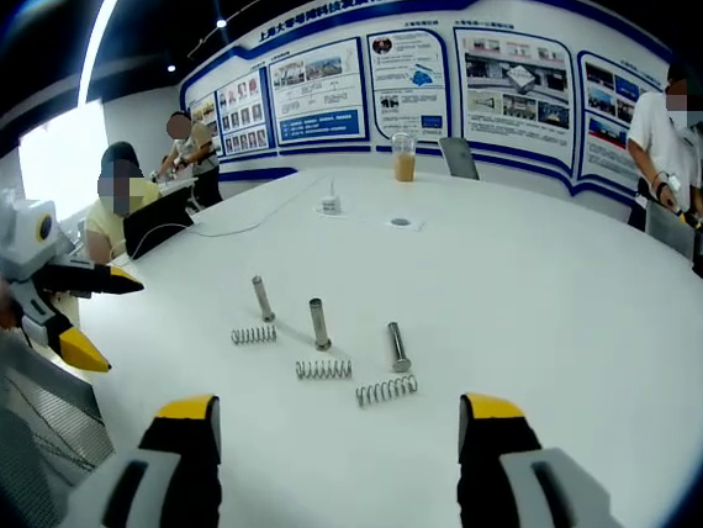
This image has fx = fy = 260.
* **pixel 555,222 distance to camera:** 54.0 cm
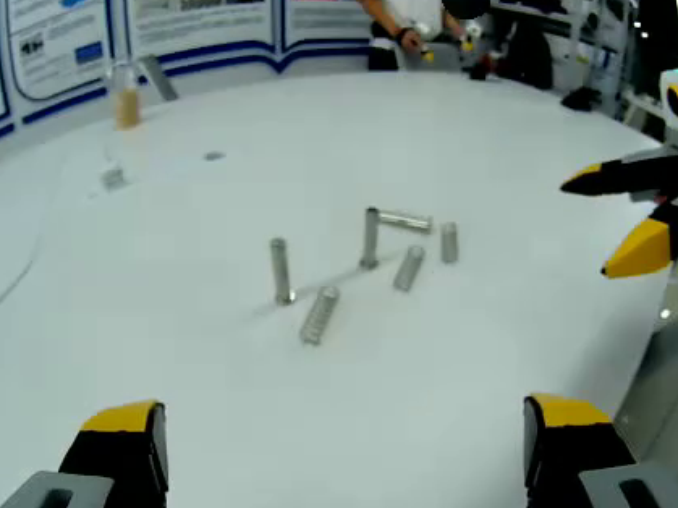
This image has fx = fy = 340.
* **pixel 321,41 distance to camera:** 215.4 cm
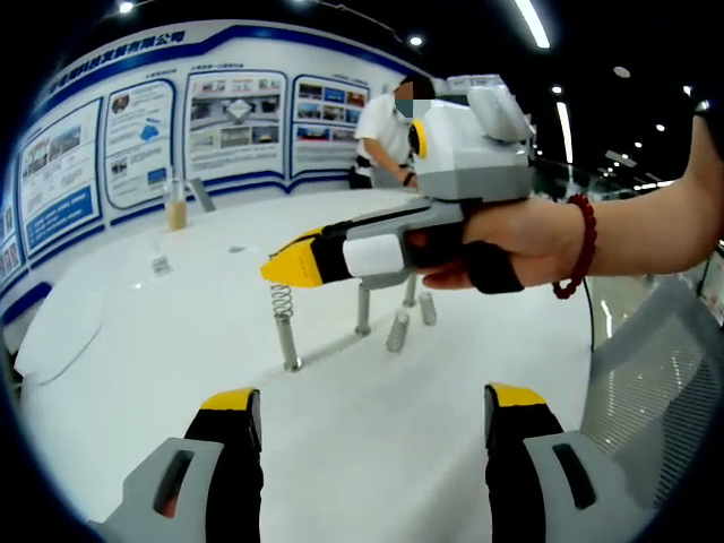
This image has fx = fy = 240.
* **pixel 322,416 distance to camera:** 16.0 cm
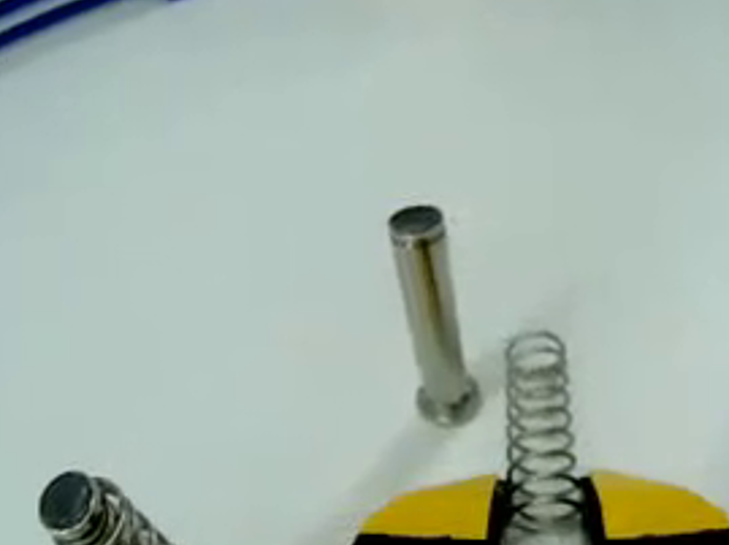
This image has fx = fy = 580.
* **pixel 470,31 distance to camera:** 43.7 cm
